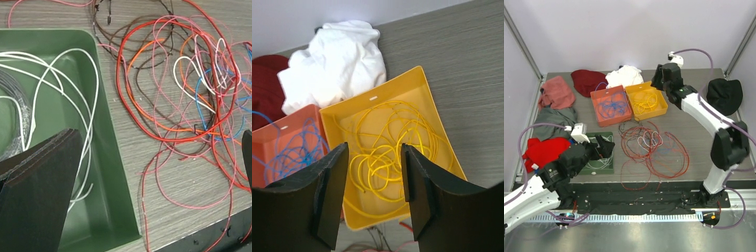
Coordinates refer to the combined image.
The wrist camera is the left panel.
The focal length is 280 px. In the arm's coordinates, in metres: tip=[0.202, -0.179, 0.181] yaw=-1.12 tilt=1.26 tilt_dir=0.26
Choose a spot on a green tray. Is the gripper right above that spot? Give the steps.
Green tray: at (110, 175)
Going straight down, the gripper lands at: (77, 168)
Error right in the picture ≈ 0.026 m
Error up in the picture ≈ -0.007 m
Picture right, in the arm's axes = (cos(yaw), sin(yaw)) = (cos(-1.12), sin(-1.12)) = (0.436, -0.900)
Picture up, in the arm's axes = (-sin(yaw), cos(yaw)) = (0.900, 0.436)
Move = error right × picture right + error up × picture up = 0.026 × (0.436, -0.900) + (-0.007) × (0.900, 0.436) = (0.005, -0.026) m
Goal = tip + move = (0.202, -0.179) + (0.005, -0.026) = (0.207, -0.205) m
Distance to move = √(0.005² + (-0.026)²) = 0.026 m
Lined up (within 0.02 m)? 0.026 ≥ 0.02, so no
